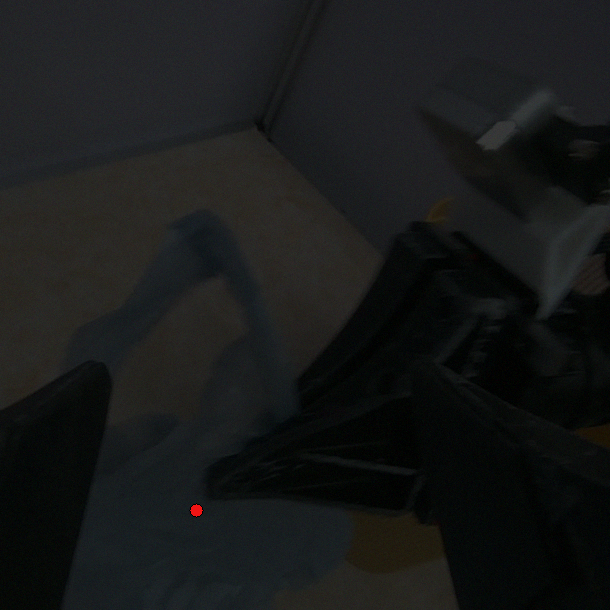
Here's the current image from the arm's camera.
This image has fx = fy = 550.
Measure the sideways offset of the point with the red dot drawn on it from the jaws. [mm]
left: 25 mm

